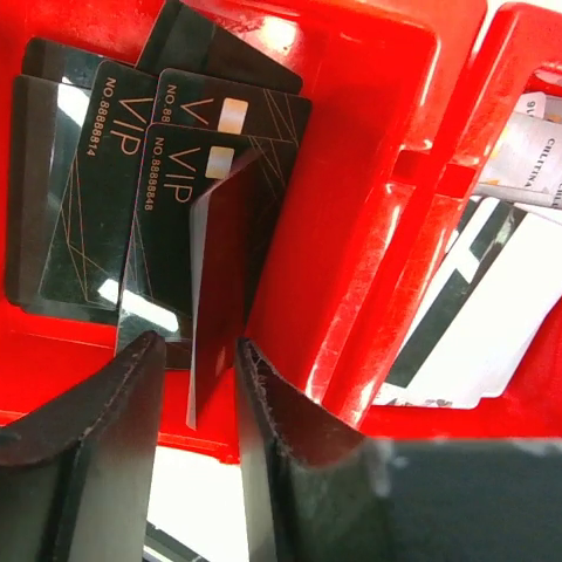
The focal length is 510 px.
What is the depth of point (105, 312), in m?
0.194
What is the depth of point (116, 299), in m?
0.189
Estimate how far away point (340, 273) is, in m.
0.126
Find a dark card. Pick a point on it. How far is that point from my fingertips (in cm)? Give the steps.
Where the fingertips would meet: pixel (196, 345), depth ≈ 14.9 cm
Dark card: pixel (190, 46), depth ≈ 15.5 cm
Ahead = object depth − fingertip depth = 15.5 − 14.9 = 0.6 cm
Right of the fingertips ≈ -0.2 cm
Down from the fingertips ≈ -9.1 cm
Straight-line distance = √(ahead² + right² + down²) = √(0.6² + (-0.2)² + (-9.1)²) = 9.1 cm
